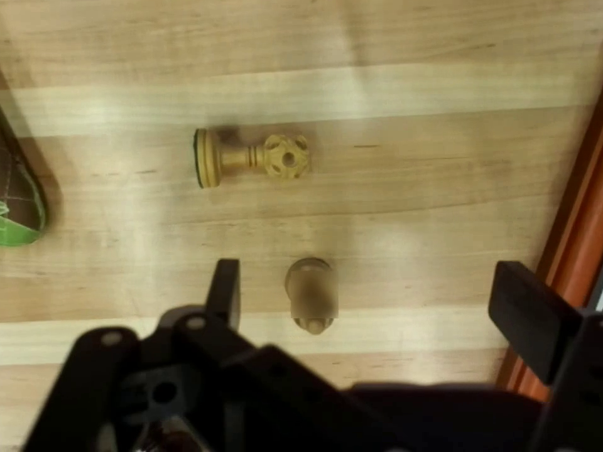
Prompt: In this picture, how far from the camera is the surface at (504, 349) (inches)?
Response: 10.2 in

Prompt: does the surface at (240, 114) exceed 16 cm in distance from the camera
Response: Yes

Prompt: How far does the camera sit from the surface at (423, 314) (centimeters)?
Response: 25.7 cm

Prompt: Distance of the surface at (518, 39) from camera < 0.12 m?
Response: No

